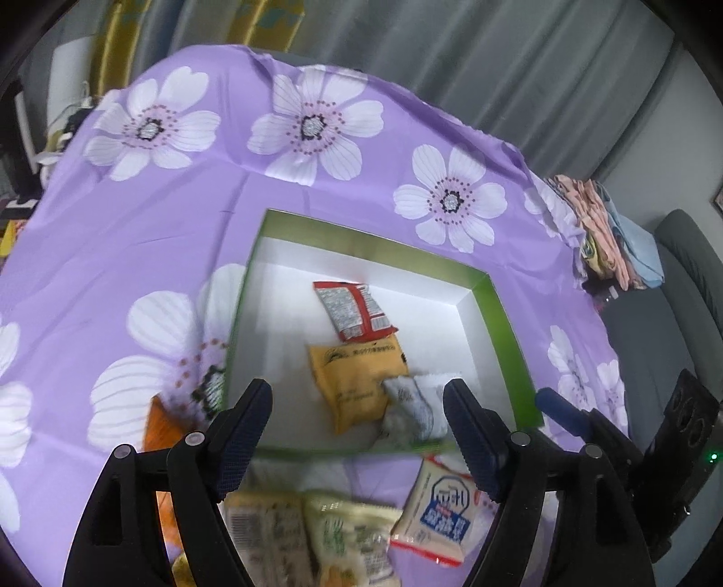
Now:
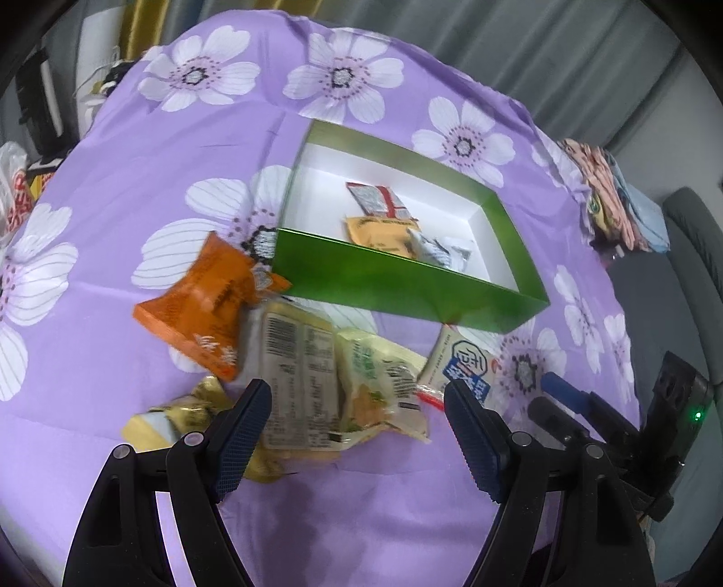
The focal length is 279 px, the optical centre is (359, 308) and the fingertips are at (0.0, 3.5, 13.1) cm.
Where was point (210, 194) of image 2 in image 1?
[153, 319]
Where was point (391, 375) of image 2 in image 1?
[362, 550]
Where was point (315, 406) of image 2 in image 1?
[288, 582]
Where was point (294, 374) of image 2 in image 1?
[265, 562]
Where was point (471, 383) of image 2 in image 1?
[450, 524]
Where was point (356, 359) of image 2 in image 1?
[325, 536]
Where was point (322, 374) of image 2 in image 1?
[293, 552]
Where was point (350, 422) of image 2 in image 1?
out of view
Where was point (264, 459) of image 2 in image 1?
out of view
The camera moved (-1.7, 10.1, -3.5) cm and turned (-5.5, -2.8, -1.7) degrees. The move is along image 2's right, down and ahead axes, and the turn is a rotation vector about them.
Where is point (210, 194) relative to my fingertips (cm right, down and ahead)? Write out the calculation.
Same point in image 1: (153, 319)
Lens distortion: too large to triangulate
Depth by eye ≈ 23.7 cm
Right of the camera ≈ -15.1 cm
Down from the camera ≈ -11.5 cm
Offset = (right, down, depth) - fingertips = (-15.1, -11.5, 23.7) - (0.0, 3.5, 13.1) = (-15.1, -15.0, 10.6) cm
If I closed now, would that point be between the fingertips? no
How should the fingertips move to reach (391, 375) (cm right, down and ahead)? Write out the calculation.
Same point in image 1: (362, 550)
Lens distortion: too large to triangulate
Depth by eye ≈ 17.8 cm
Right of the camera = (x - centre x) × depth / focal length = (391 - 359) × 17.8 / 279 = 2.0 cm
Down from the camera = (y - centre y) × depth / focal length = (375 - 308) × 17.8 / 279 = 4.3 cm
Offset = (right, down, depth) - fingertips = (2.0, 4.3, 17.8) - (0.0, 3.5, 13.1) = (2.0, 0.8, 4.7) cm
If I closed now, would that point be between the fingertips? no
